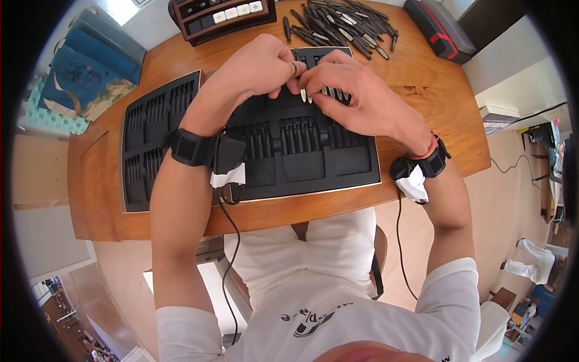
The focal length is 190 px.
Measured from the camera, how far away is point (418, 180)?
0.728ft

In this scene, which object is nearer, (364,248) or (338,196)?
(338,196)

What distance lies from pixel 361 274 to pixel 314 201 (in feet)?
1.046

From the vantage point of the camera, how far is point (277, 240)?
0.476m

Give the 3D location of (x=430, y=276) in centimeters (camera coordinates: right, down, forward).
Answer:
(20.9, 14.9, 20.0)

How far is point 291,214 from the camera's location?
28.0 centimetres

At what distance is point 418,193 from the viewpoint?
9.15 inches

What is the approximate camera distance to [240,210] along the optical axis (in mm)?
275

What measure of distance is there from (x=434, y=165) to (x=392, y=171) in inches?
2.56

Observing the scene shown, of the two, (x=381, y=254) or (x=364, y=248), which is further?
(x=381, y=254)

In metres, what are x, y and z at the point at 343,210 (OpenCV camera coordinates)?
(0.074, 0.047, 0.280)

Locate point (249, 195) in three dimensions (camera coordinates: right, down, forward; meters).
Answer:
(-0.066, 0.021, 0.255)

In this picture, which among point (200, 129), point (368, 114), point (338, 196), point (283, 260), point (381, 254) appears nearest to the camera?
point (200, 129)

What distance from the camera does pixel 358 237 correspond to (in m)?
0.453

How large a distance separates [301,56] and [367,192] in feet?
0.819

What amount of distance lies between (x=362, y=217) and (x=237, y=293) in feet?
1.533

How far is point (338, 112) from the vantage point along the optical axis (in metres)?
0.203

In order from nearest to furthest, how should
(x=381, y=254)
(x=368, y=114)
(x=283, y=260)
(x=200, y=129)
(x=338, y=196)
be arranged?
(x=200, y=129), (x=368, y=114), (x=338, y=196), (x=283, y=260), (x=381, y=254)

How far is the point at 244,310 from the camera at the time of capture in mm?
492

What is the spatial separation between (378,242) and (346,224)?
162mm

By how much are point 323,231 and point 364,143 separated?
0.931ft

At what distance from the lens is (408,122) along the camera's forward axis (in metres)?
0.187
